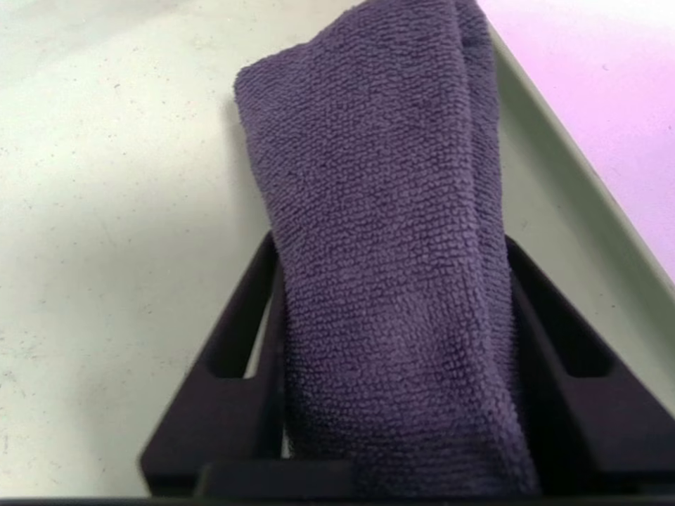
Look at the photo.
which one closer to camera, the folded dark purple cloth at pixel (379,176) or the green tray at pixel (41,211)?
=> folded dark purple cloth
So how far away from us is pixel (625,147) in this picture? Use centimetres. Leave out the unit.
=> 13.4
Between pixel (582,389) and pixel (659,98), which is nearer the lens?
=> pixel (582,389)
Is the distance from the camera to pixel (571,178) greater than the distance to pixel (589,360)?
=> yes
